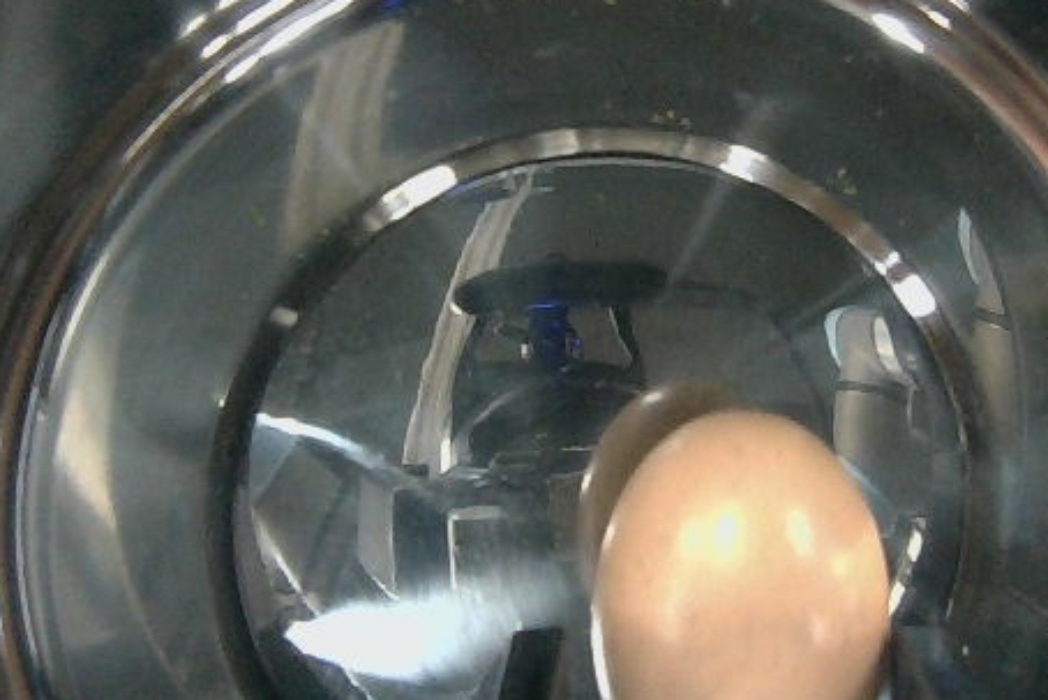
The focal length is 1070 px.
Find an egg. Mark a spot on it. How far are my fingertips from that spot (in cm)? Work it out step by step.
Where the fingertips would meet: at (728, 690), depth ~ 16.0 cm
Egg: at (739, 574), depth ~ 13.6 cm
Forward = object depth - fingertip depth = 13.6 - 16.0 = -2.4 cm
Right of the fingertips ~ 0.0 cm
Down from the fingertips ~ -2.4 cm
Distance = sqrt(forward**2 + right**2 + down**2) = sqrt((-2.4)**2 + 0.0**2 + (-2.4)**2) = 3.4 cm
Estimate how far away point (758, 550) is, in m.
0.137
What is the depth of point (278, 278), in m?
0.191
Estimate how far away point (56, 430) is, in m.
0.170
